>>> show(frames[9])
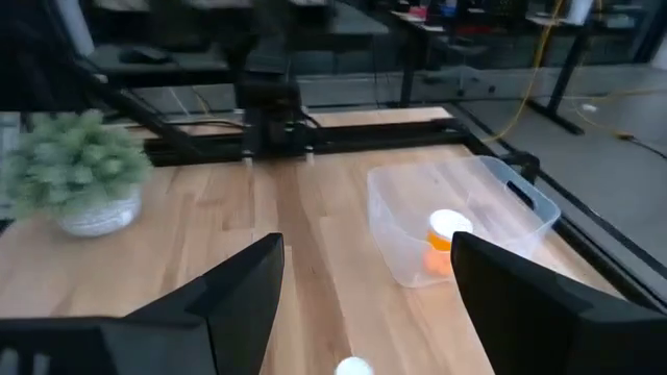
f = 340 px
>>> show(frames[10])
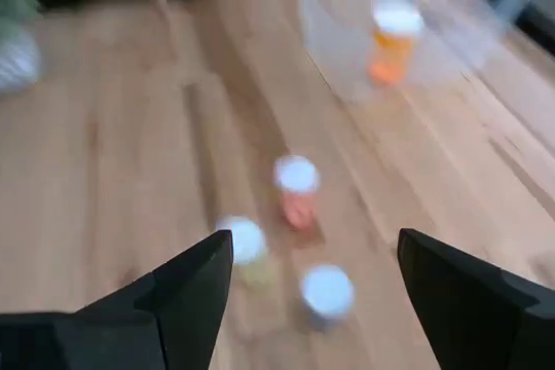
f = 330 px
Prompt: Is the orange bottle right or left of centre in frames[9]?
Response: right

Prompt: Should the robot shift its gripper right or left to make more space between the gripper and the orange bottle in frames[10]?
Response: left

